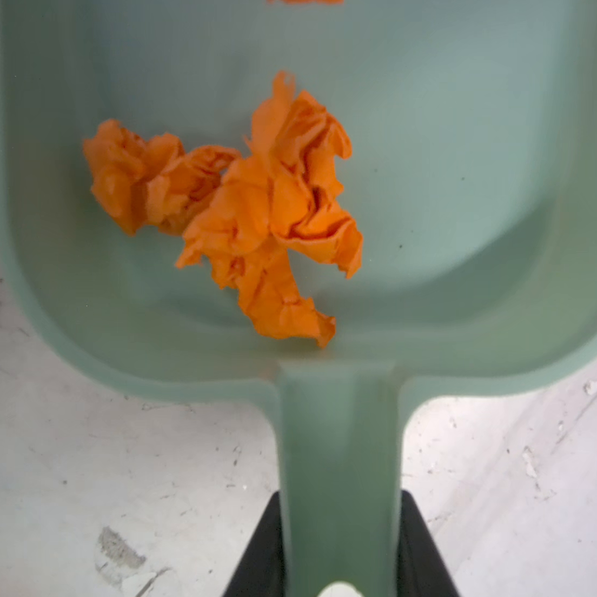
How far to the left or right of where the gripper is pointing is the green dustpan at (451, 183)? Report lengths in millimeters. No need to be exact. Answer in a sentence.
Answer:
Laterally, the green dustpan at (451, 183) lies away from the gripper tips by 31mm to the right.
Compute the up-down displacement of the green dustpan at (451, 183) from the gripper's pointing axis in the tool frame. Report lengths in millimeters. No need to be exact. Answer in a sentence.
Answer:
In the gripper frame, the vertical correction needed to align with the green dustpan at (451, 183) is 71mm up.
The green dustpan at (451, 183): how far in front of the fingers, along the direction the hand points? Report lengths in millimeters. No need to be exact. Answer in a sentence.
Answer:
The forward distance from the fingertips along the tool axis to the green dustpan at (451, 183) is 44mm.
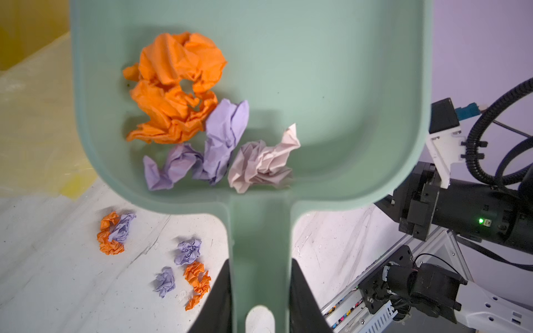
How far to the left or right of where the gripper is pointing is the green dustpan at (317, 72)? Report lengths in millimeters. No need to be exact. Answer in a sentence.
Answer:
Laterally, the green dustpan lies away from the gripper tips by 30mm to the right.
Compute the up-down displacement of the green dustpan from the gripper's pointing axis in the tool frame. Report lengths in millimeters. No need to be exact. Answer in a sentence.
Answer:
In the gripper frame, the vertical correction needed to align with the green dustpan is 84mm up.
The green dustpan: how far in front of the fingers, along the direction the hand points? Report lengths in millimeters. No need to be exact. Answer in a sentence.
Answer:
The forward distance from the fingertips along the tool axis to the green dustpan is 43mm.
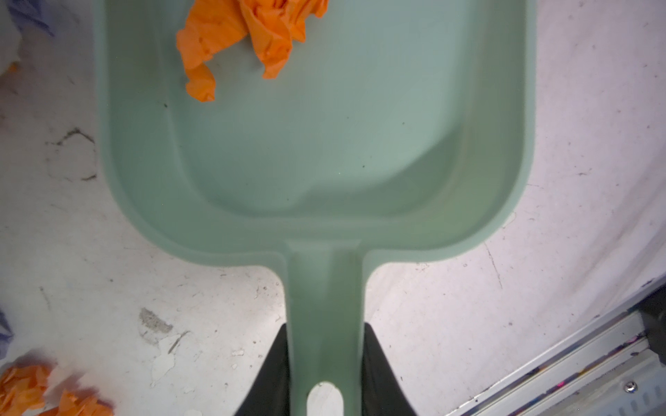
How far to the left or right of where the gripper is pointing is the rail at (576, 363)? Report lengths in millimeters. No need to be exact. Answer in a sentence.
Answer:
Laterally, the rail at (576, 363) lies away from the gripper tips by 192mm to the right.
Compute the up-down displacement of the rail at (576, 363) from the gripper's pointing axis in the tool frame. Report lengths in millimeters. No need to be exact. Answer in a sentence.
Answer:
In the gripper frame, the vertical correction needed to align with the rail at (576, 363) is 94mm down.
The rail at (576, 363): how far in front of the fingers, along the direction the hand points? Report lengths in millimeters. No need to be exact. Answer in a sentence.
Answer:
The forward distance from the fingertips along the tool axis to the rail at (576, 363) is 46mm.
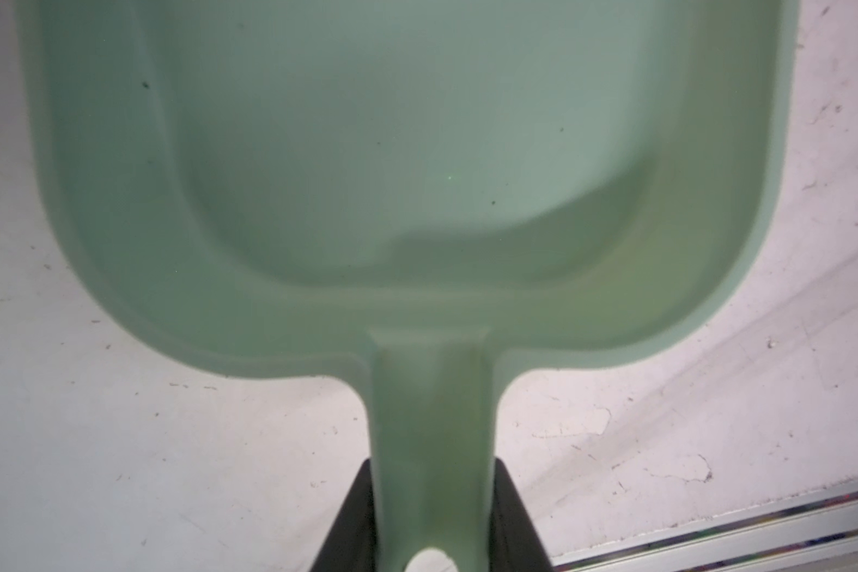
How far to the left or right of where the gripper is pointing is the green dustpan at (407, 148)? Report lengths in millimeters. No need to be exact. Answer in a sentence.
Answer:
Laterally, the green dustpan at (407, 148) lies away from the gripper tips by 6mm to the left.
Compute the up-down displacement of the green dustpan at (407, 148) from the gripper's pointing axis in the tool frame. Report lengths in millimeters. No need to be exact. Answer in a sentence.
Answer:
In the gripper frame, the vertical correction needed to align with the green dustpan at (407, 148) is 72mm up.
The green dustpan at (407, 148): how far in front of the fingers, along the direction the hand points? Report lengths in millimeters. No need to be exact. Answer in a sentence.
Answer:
The forward distance from the fingertips along the tool axis to the green dustpan at (407, 148) is 36mm.
